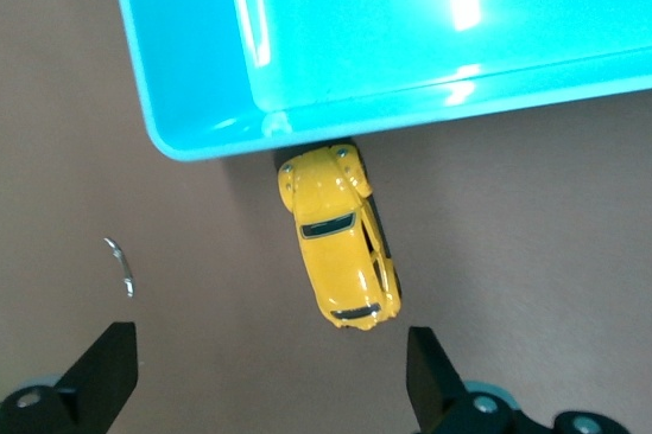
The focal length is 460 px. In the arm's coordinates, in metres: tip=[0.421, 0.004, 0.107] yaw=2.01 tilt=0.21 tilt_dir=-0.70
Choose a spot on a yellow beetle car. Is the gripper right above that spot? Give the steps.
Yellow beetle car: pixel (326, 190)
Spot straight below the gripper: (311, 267)
Gap right in the image ≈ 0.007 m
Gap up in the image ≈ 0.041 m
Image right, in the arm's axes = (cos(yaw), sin(yaw)) = (cos(2.01), sin(2.01)) = (-0.425, 0.905)
Image up, in the arm's axes = (-sin(yaw), cos(yaw)) = (-0.905, -0.425)
Move = gap right · image right + gap up · image up = 0.007 · (-0.425, 0.905) + 0.041 · (-0.905, -0.425) = (-0.040, -0.011) m
New position = tip + move = (0.421, 0.004) + (-0.040, -0.011) = (0.381, -0.007) m
Length of the move = √((-0.040)² + (-0.011)²) = 0.041 m
Lined up (within 0.02 m)? 0.041 ≥ 0.02, so no
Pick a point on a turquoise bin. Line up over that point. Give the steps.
Turquoise bin: pixel (296, 16)
Spot straight below the gripper: (311, 267)
Gap right in the image ≈ -0.010 m
Gap up in the image ≈ 0.133 m
Image right, in the arm's axes = (cos(yaw), sin(yaw)) = (cos(2.01), sin(2.01)) = (-0.425, 0.905)
Image up, in the arm's axes = (-sin(yaw), cos(yaw)) = (-0.905, -0.425)
Move = gap right · image right + gap up · image up = -0.010 · (-0.425, 0.905) + 0.133 · (-0.905, -0.425) = (-0.116, -0.066) m
New position = tip + move = (0.421, 0.004) + (-0.116, -0.066) = (0.305, -0.062) m
Length of the move = √((-0.116)² + (-0.066)²) = 0.133 m
Lined up before the move (within 0.02 m)? 0.133 ≥ 0.02, so no
